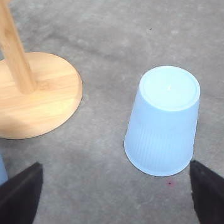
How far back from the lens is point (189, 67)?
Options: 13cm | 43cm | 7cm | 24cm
43cm
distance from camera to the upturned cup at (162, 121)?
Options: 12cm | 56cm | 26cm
26cm
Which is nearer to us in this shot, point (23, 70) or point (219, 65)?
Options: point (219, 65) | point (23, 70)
point (23, 70)
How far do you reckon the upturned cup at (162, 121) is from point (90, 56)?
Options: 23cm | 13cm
23cm
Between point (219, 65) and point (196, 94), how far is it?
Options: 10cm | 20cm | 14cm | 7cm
20cm
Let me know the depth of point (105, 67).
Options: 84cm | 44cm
44cm
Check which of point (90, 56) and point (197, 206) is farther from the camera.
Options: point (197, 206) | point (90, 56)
point (90, 56)
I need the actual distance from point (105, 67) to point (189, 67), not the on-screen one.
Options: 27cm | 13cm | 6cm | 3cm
13cm
